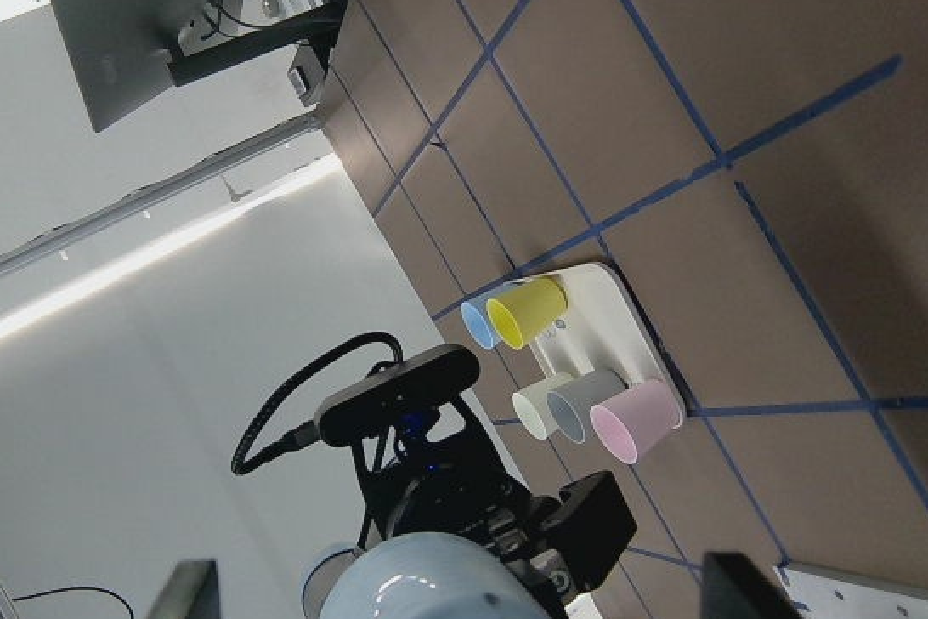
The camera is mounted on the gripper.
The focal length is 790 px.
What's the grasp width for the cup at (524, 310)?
Around 6.6 centimeters
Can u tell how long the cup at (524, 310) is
Around 10.1 centimeters
